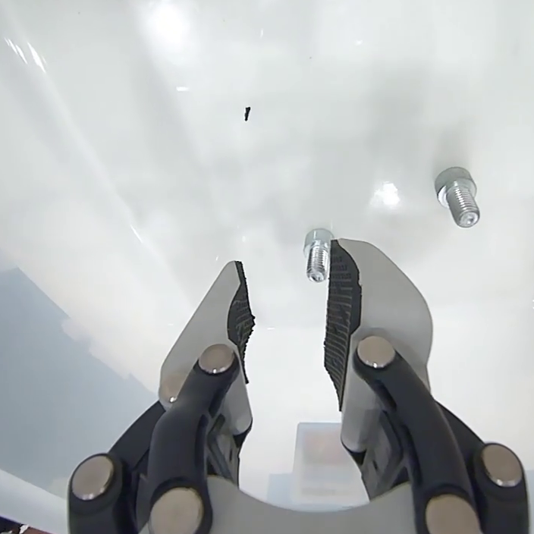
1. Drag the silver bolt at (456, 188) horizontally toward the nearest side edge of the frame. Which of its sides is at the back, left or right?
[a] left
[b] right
a
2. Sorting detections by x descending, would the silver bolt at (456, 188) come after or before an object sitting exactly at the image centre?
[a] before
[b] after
a
